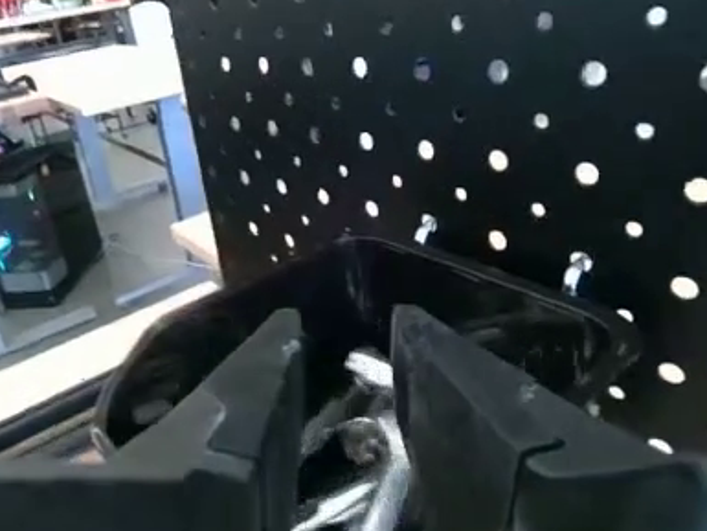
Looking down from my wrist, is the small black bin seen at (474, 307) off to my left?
no

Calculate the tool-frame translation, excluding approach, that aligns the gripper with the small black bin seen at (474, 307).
It's 4.5 cm right and 2.4 cm down.

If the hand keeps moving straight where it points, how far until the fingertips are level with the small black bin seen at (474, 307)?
6.1 cm more.

